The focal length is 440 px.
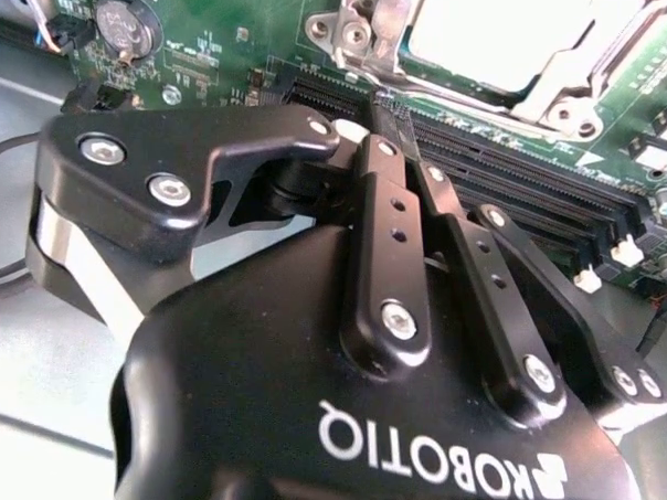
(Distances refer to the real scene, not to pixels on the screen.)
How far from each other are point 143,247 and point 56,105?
154mm

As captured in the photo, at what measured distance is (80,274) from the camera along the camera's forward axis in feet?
0.240

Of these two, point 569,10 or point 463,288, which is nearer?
point 463,288

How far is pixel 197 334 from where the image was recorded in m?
0.055

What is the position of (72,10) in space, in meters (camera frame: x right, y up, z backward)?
(-0.095, 0.087, -0.157)

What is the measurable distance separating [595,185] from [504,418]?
12.5cm

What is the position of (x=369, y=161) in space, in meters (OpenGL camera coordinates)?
(0.008, 0.021, -0.102)

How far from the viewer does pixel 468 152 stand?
0.521ft

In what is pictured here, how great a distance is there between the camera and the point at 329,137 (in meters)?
0.104

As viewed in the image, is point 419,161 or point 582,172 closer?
point 419,161

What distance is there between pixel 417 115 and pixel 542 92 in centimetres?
4.1

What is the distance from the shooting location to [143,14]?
14.7 cm

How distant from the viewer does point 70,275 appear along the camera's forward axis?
7.8 cm

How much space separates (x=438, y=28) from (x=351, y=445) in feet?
0.379

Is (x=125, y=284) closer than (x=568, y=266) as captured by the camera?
Yes

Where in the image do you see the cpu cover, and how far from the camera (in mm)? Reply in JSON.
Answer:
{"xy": [558, 91], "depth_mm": 131}

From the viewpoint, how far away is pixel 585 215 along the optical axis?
16.7 centimetres

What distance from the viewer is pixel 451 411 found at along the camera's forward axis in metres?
0.061
